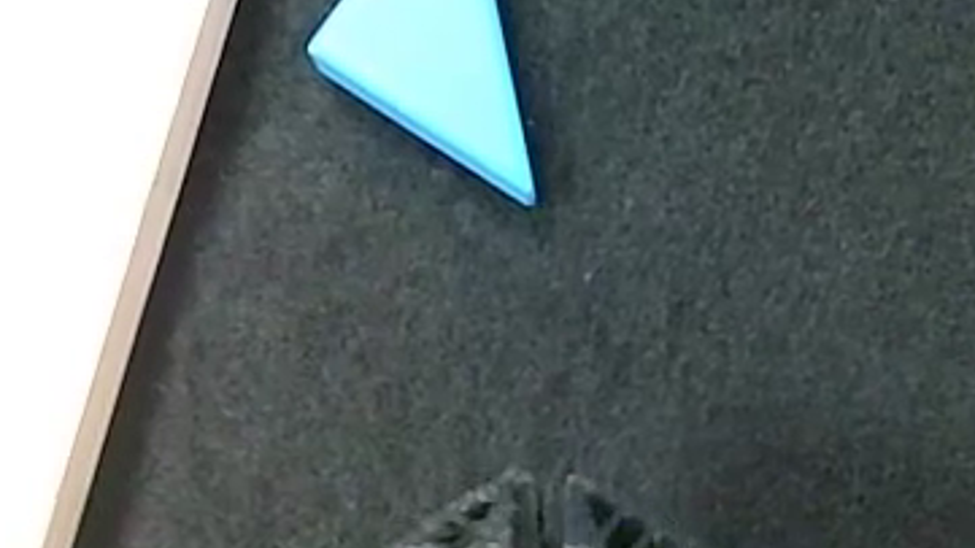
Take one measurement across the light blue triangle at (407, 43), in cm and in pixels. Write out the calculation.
Real size ≈ 2.4 cm
Edges: (313, 63), (503, 23)
Apparent size = sqrt((503 - 313)^2 + (63 - 23)^2) = 194 px
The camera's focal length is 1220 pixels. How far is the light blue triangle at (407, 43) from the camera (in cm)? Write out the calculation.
Distance from the camera = focal length * real size / apparent size = 1220 * 2.4 / 194 = 15.1 cm
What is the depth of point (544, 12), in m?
0.164
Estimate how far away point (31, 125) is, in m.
0.152
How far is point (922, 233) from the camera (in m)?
0.164
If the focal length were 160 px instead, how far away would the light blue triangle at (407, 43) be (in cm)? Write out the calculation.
Distance from the camera = focal length * real size / apparent size = 160 * 2.4 / 194 = 2.0 cm
